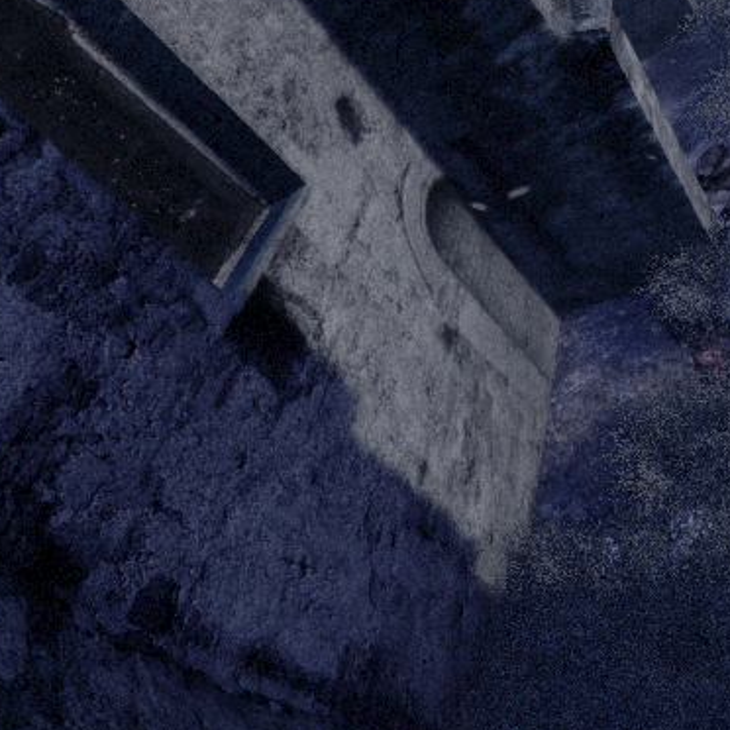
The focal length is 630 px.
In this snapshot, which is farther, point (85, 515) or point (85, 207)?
point (85, 207)

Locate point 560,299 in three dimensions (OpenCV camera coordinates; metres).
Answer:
(1.84, -0.62, 5.72)

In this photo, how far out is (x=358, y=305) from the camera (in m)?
3.88

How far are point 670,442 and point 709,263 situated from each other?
1725 millimetres

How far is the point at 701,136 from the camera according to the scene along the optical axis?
601 centimetres

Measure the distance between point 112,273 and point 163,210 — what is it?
0.78 meters

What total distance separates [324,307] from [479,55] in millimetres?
2106

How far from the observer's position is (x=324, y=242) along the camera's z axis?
150 inches

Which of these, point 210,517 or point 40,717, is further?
point 210,517

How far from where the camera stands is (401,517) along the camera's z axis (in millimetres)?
3709

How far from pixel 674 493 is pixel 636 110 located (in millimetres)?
2584

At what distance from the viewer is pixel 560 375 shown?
5398mm

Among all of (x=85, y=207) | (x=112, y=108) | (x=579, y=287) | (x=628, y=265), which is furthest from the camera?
(x=579, y=287)

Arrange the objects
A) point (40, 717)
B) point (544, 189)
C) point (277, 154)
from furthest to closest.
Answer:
point (544, 189) > point (277, 154) > point (40, 717)

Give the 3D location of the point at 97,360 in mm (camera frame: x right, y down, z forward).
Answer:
(-1090, -26, 2676)

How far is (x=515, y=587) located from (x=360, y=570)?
1.28m

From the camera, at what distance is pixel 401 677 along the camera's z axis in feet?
11.2

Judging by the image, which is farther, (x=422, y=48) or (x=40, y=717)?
(x=422, y=48)

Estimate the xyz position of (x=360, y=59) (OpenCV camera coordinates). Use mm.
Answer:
(-20, -2203, 4470)

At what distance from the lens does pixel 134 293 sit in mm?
2859

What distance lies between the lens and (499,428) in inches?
183

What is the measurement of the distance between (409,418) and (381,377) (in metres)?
0.33

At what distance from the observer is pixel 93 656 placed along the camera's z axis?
223cm
